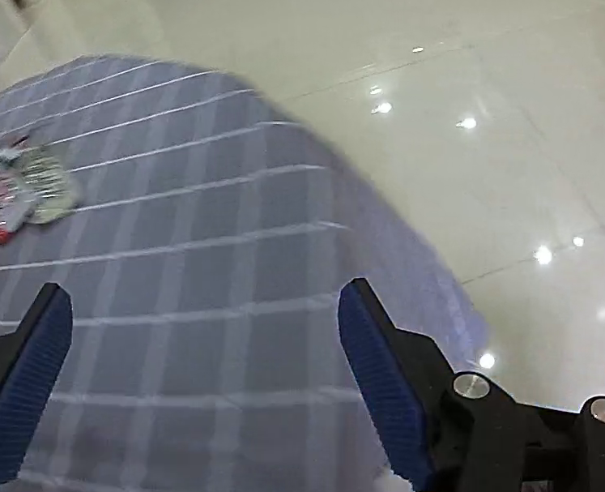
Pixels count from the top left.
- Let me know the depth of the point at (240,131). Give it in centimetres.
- Maybe 25.2 cm.
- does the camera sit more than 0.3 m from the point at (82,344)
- no
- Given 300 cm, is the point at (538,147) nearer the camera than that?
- yes
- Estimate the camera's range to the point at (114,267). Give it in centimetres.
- I'd say 20.5 cm.
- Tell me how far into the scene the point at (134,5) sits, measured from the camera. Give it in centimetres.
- Approximately 240.7 cm.
